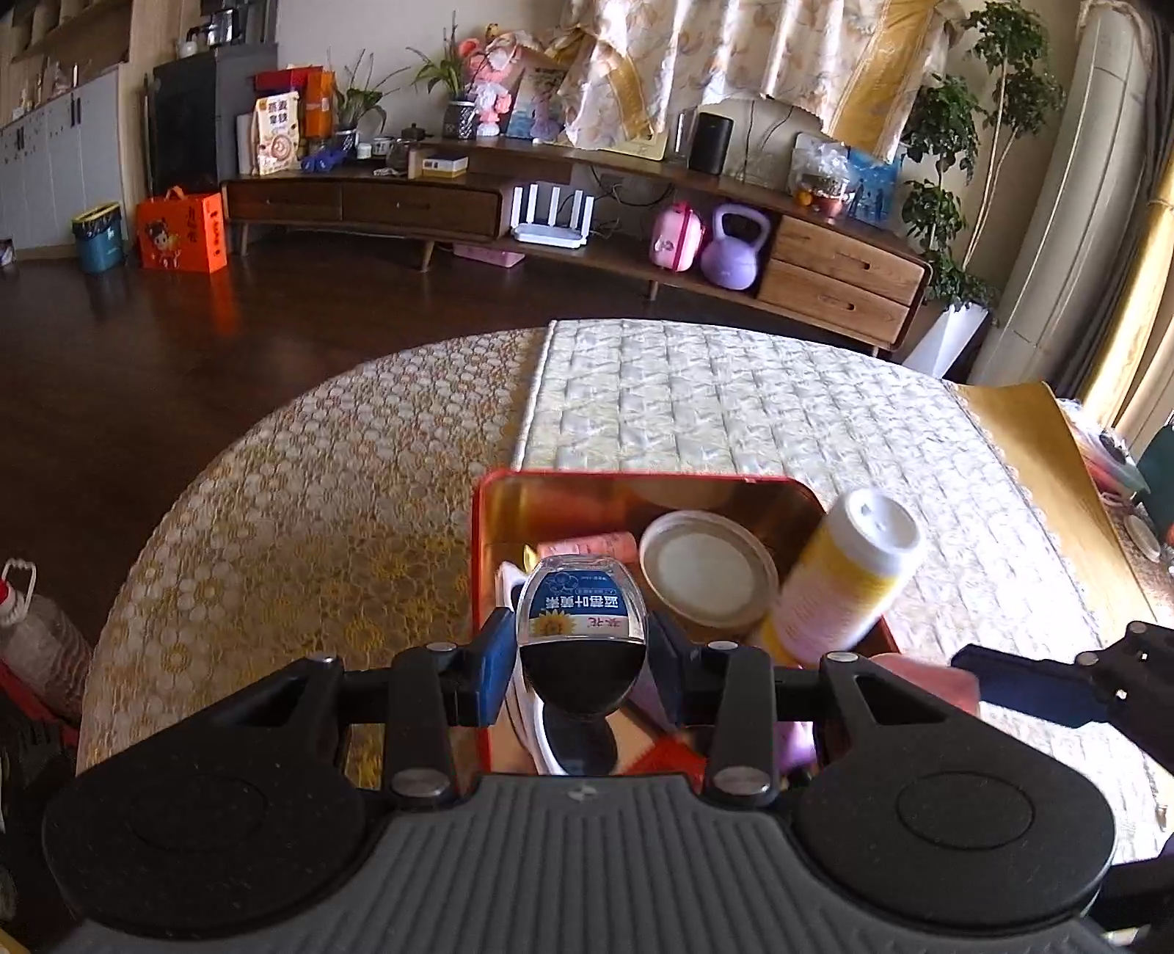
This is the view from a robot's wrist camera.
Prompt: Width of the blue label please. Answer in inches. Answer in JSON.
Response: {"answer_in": 1.0}

